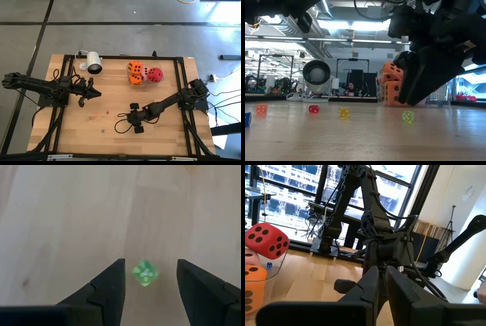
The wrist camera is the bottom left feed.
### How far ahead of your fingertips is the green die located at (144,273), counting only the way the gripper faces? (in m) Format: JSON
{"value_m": 0.012}

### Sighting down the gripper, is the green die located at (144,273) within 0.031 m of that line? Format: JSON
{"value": true}

